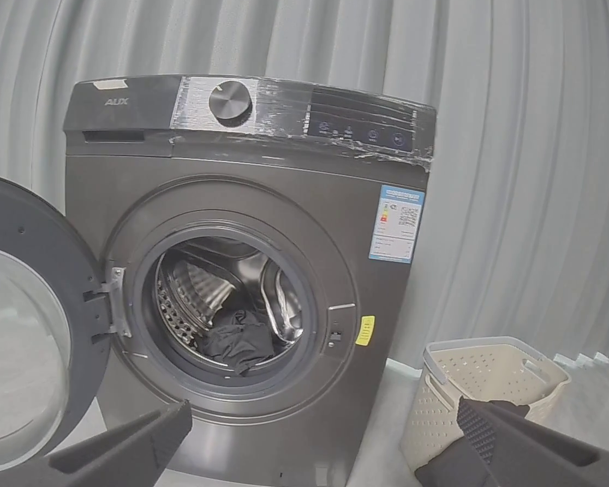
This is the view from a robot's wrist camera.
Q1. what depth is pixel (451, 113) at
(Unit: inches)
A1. Close to 35.6in.

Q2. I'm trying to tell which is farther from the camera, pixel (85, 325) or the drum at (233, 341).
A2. My answer is the drum at (233, 341).

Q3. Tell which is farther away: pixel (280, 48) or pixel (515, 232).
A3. Pixel (515, 232) is further.

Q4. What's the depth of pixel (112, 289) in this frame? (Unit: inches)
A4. Maybe 16.7in.

